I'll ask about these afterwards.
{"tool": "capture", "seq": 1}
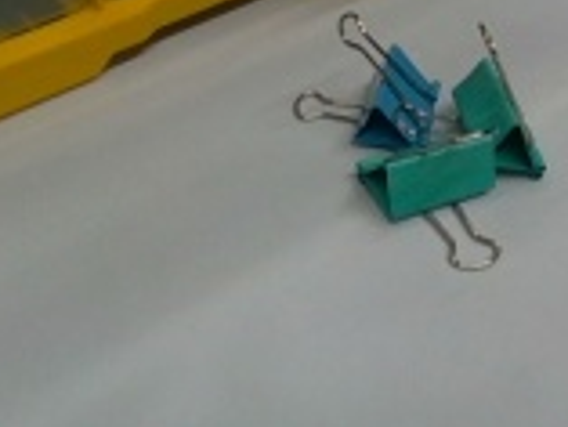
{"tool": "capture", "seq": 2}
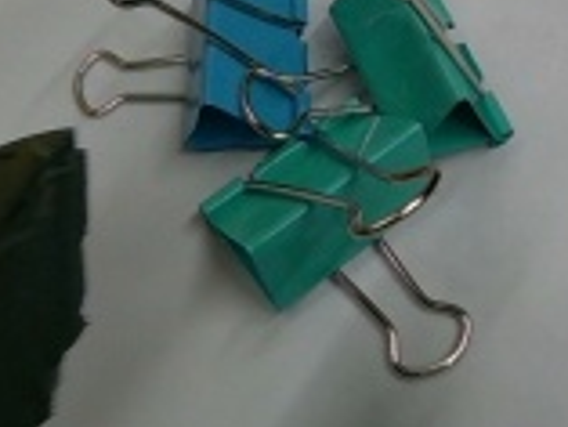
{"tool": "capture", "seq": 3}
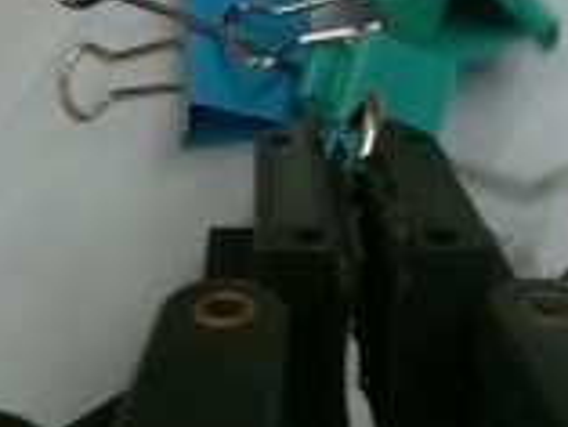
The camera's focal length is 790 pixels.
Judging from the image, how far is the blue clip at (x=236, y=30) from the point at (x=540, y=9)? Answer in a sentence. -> The distance from the blue clip at (x=236, y=30) to the point at (x=540, y=9) is 5.5 cm.
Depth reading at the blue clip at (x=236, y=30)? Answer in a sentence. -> The camera sees the blue clip at (x=236, y=30) at a depth of 14.3 cm.
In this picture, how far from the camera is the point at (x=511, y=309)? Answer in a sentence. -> From the look of it, the point at (x=511, y=309) is 7.5 cm from the camera.
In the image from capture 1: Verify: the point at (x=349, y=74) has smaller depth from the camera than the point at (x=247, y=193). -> no
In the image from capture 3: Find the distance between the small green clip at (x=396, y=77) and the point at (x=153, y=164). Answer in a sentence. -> From the small green clip at (x=396, y=77) to the point at (x=153, y=164) it is 5.8 cm.
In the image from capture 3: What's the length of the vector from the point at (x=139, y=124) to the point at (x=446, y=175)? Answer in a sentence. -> distance from the point at (x=139, y=124) to the point at (x=446, y=175) is roughly 8.4 cm
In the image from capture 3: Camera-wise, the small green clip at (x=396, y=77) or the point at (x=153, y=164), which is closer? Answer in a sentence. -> Comparing the small green clip at (x=396, y=77) with the point at (x=153, y=164), the nearer to the camera is the small green clip at (x=396, y=77).
